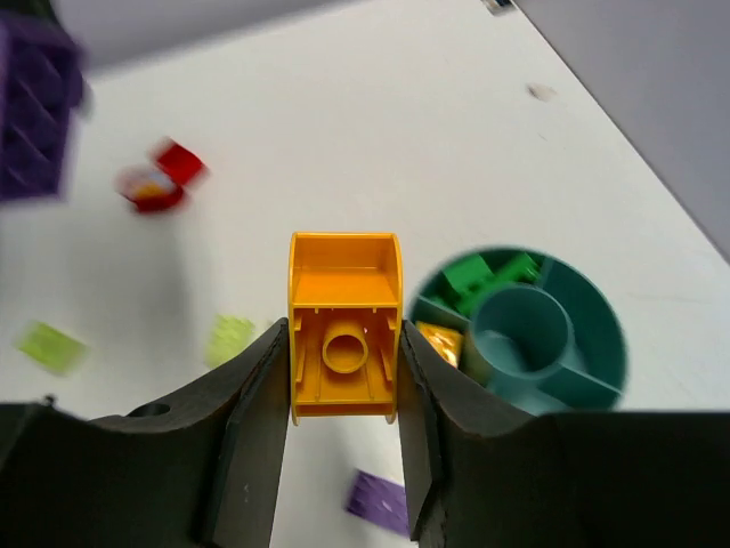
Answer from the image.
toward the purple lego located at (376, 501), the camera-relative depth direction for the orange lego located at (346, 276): farther
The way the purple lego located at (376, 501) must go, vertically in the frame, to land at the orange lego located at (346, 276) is up.
